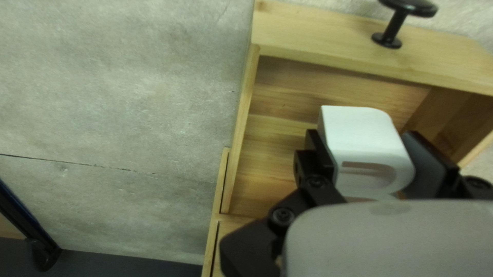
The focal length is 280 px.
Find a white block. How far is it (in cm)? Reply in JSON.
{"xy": [360, 128], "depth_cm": 16.4}
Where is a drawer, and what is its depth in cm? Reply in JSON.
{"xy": [318, 36], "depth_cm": 14.8}
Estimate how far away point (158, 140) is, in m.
0.29
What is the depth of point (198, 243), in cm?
48.6
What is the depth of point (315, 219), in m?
0.08
